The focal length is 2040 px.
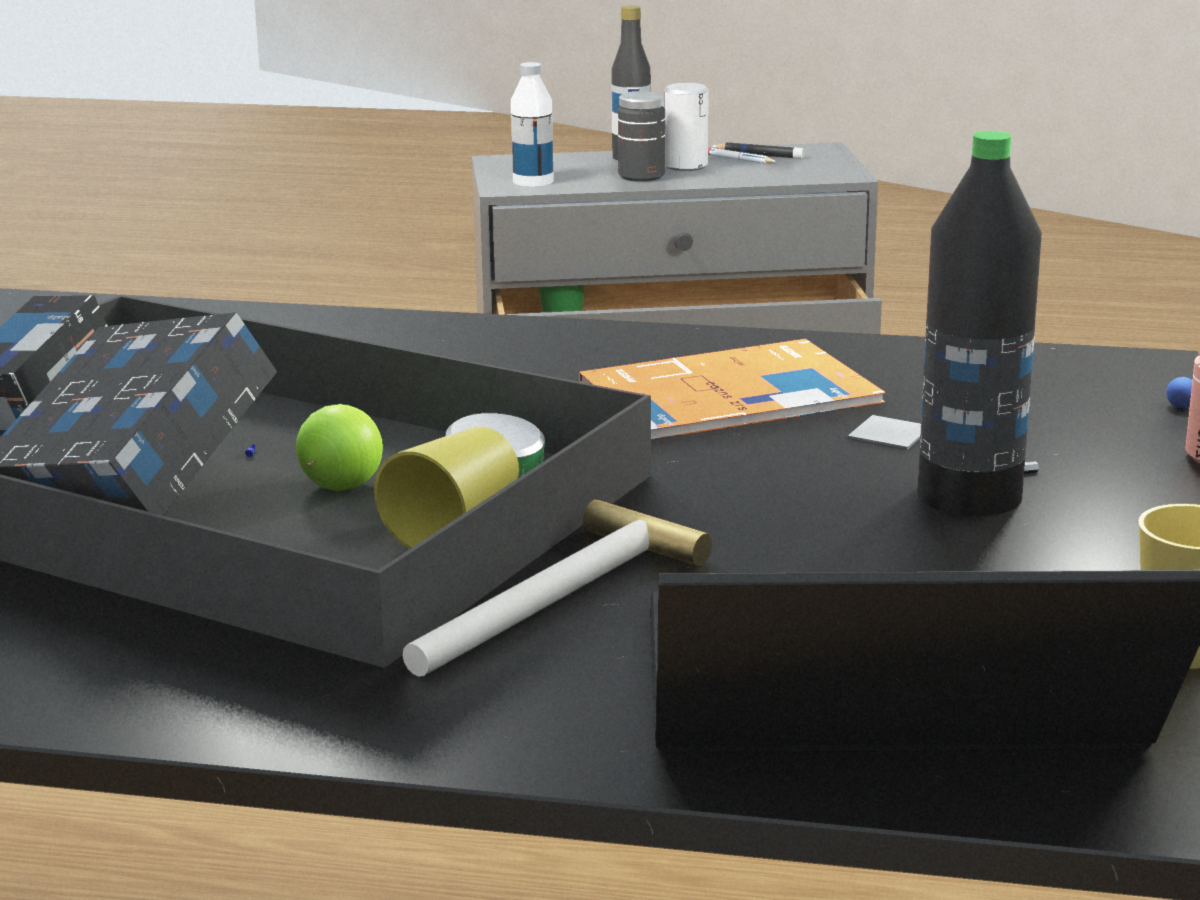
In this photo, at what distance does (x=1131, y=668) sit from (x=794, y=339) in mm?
898

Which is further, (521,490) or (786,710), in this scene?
(521,490)

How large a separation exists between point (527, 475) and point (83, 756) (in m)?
0.415

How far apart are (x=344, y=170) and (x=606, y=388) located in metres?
4.062

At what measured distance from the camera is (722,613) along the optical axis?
1.200 metres

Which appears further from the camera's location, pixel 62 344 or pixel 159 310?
pixel 159 310

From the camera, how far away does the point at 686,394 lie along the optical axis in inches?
76.08

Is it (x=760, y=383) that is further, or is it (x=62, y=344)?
(x=760, y=383)

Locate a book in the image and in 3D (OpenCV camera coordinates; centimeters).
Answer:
(739, 387), at (13.4, -6.0, 194.8)

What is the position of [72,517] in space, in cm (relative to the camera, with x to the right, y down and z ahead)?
(-40.7, 5.2, 157.0)

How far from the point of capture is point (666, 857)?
2526 millimetres

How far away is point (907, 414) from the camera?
6.255 ft

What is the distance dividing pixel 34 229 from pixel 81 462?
12.453 feet

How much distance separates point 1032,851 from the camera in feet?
4.067

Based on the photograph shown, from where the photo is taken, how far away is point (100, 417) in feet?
5.306

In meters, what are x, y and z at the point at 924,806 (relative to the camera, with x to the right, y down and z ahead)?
(0.204, 0.224, 1.280)

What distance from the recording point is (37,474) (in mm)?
1613

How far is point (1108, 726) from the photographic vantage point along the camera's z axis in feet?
4.318

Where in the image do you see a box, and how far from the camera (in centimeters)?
(41,347), 177.4 centimeters
